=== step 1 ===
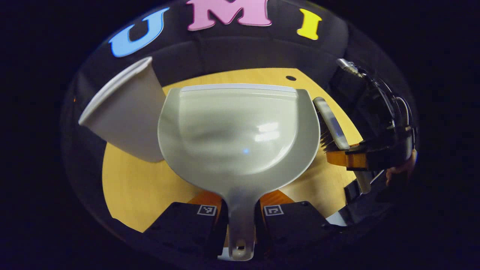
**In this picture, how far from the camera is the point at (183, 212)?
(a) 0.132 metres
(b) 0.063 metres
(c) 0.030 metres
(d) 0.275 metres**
(b)

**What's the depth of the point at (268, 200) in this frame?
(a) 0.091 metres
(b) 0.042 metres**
(a)

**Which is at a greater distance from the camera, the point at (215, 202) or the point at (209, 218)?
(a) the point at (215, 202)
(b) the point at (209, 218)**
(a)

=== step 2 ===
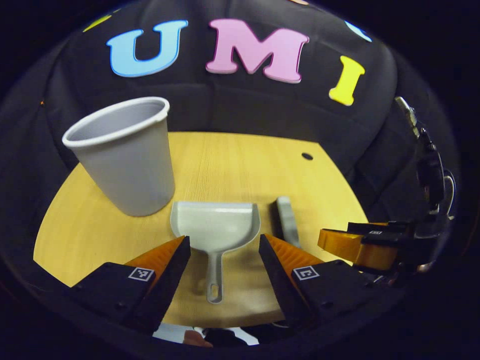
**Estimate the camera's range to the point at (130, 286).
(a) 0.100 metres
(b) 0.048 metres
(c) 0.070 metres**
(b)

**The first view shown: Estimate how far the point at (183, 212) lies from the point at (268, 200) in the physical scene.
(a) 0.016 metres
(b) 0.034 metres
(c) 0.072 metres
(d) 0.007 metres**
(c)

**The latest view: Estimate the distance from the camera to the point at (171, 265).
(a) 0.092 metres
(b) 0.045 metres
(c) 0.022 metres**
(a)

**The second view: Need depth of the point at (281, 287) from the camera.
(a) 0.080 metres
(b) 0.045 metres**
(a)

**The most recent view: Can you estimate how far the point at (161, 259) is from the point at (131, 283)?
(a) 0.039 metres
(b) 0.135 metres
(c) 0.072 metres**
(a)

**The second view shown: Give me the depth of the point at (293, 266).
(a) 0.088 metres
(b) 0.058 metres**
(a)

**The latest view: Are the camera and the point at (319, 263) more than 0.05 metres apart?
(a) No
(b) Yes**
(b)

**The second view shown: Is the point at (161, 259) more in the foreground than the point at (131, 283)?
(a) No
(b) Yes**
(a)

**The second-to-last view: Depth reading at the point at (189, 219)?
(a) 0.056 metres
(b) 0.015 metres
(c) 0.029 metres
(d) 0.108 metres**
(a)

